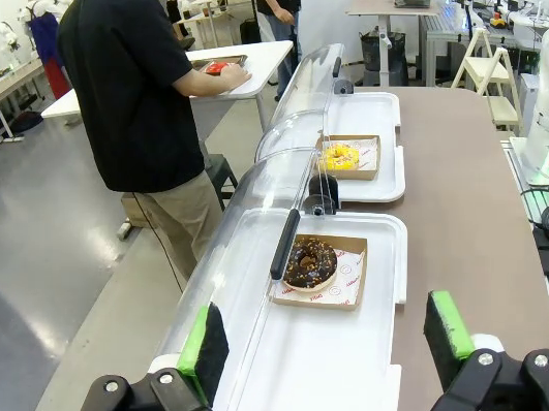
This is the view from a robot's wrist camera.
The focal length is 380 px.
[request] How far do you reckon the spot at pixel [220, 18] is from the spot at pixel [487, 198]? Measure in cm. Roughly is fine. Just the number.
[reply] 372
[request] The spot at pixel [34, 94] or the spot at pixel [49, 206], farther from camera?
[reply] spot at pixel [34, 94]
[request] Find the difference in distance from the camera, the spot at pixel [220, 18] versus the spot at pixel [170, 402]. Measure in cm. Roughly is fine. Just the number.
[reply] 354
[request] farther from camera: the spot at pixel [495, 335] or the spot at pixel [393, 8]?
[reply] spot at pixel [393, 8]
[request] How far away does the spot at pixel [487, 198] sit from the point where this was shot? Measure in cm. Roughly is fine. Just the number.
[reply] 65
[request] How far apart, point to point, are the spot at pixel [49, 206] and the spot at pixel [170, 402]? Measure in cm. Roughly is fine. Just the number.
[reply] 291
